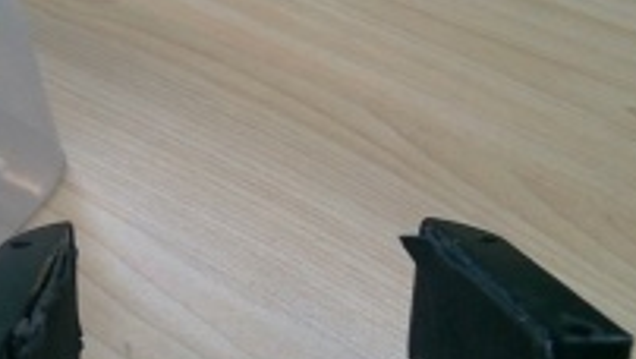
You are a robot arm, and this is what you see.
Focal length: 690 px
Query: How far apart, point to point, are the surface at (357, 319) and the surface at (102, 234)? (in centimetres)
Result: ~9.1 cm.
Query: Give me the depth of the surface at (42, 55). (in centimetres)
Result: ~28.3 cm.
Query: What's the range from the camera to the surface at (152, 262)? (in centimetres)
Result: ~22.5 cm.
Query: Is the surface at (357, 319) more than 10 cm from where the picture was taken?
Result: Yes.
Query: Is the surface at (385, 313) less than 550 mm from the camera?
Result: Yes.
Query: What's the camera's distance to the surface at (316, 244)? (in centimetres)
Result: ~23.8 cm.
